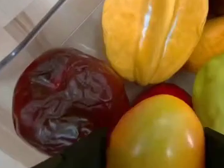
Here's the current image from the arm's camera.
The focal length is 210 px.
In this image, the depth of the orange-green mango-shaped fruit @ 154,155 is roughly 83 millimetres.
